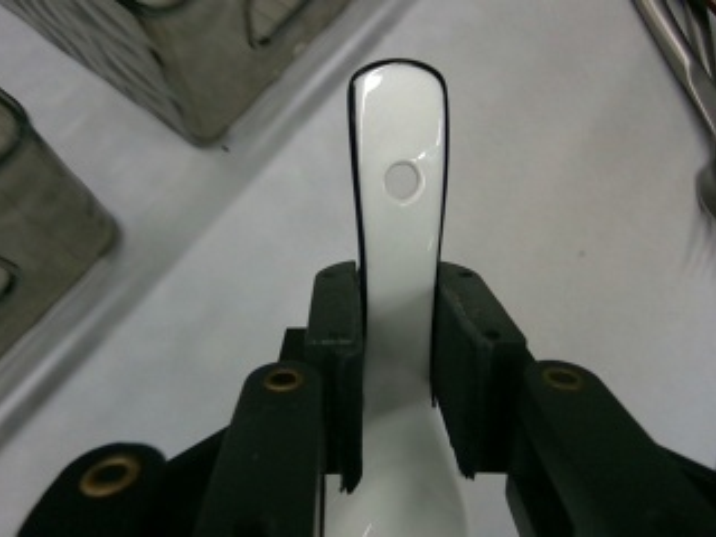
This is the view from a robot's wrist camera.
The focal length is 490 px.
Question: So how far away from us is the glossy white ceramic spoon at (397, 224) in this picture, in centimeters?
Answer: Around 8.6 centimeters.

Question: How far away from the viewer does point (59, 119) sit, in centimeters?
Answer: Around 20.3 centimeters.

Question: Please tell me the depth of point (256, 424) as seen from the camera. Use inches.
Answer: Around 2.4 inches.

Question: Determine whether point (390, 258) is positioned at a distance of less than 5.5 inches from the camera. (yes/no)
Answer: Yes.

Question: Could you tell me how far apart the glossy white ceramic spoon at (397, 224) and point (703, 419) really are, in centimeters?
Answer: Around 18.8 centimeters.

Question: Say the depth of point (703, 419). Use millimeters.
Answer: Around 198 millimeters.

